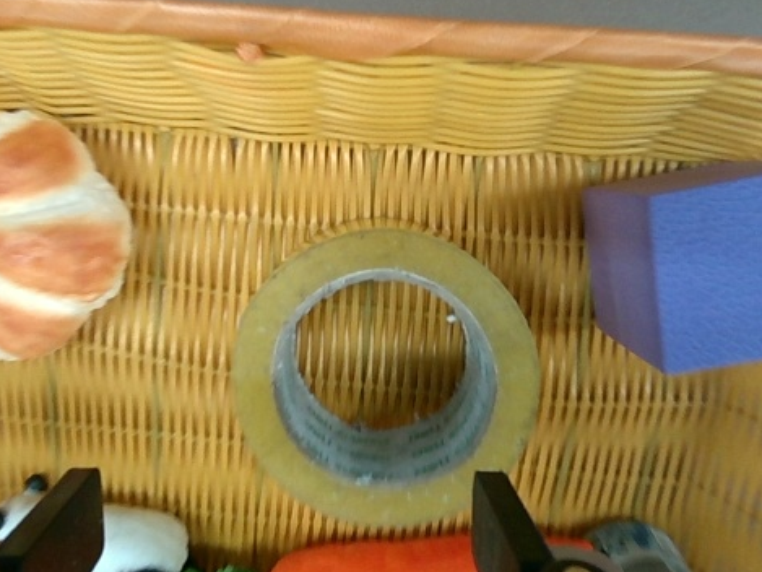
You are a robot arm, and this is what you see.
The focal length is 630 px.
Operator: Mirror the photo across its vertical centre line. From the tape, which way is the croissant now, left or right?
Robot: Right
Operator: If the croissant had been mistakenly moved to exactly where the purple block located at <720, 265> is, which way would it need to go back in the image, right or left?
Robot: Left
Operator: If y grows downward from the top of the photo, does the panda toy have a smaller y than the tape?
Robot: No
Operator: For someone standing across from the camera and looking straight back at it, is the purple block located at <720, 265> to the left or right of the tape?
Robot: Left
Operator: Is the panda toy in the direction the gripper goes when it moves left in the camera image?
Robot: Yes
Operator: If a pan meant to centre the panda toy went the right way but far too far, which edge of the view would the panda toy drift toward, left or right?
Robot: Right
